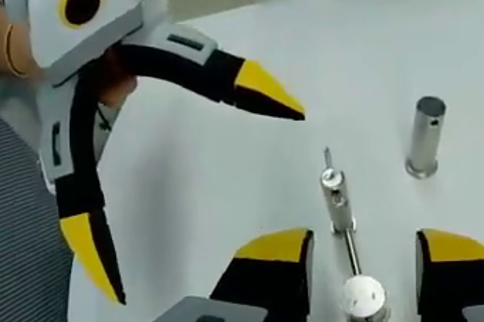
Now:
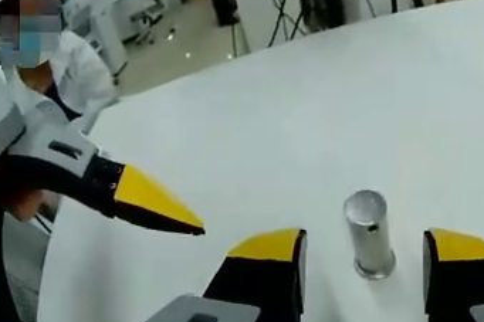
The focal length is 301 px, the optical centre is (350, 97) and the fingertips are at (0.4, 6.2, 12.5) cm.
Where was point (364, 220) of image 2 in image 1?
[430, 114]
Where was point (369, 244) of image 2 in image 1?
[427, 140]
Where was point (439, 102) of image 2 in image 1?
out of view
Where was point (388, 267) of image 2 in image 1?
[430, 170]
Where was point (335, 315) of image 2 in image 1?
[381, 206]
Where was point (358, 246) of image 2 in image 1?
[416, 141]
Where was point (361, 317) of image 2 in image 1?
[403, 209]
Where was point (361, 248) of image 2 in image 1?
[417, 144]
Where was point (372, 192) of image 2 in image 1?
[437, 99]
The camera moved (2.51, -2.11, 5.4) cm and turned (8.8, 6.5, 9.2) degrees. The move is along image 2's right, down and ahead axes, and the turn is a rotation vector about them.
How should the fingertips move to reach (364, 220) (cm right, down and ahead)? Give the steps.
Same point in image 1: (430, 114)
Lens distortion: too large to triangulate
Estimated depth ≈ 12.5 cm
Right of the camera ≈ 0.6 cm
Down from the camera ≈ 5.5 cm
Offset = (right, down, depth) - fingertips = (0.6, 5.5, 12.5) - (0.4, 6.2, 12.5) = (0.2, -0.7, 0.0) cm
Between the fingers? yes
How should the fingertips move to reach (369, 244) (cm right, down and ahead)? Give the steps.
Same point in image 1: (427, 140)
Lens distortion: too large to triangulate
Estimated depth ≈ 13.5 cm
Right of the camera ≈ 0.9 cm
Down from the camera ≈ 7.2 cm
Offset = (right, down, depth) - fingertips = (0.9, 7.2, 13.5) - (0.4, 6.2, 12.5) = (0.5, 1.0, 1.0) cm
Between the fingers? maybe
